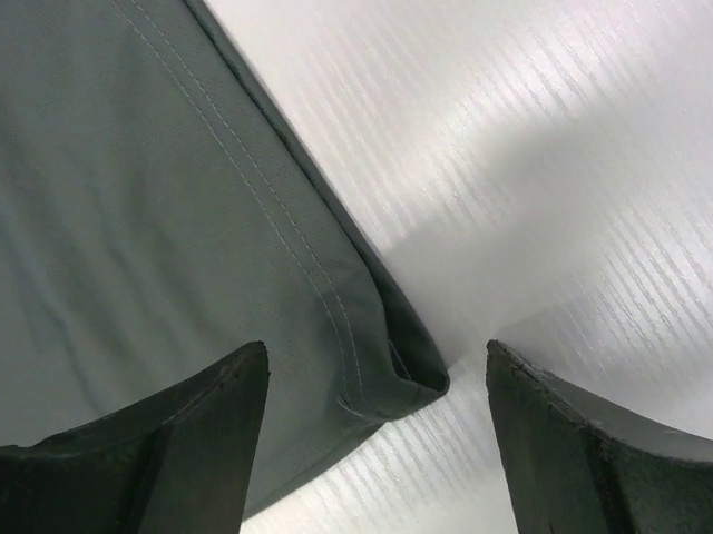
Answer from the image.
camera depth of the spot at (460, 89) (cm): 13.6
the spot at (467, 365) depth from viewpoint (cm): 15.1
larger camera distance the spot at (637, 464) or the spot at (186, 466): spot at (186, 466)
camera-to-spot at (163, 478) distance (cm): 7.9
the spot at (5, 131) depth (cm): 18.9
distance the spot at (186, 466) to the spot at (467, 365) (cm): 9.1
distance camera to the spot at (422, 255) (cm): 14.8
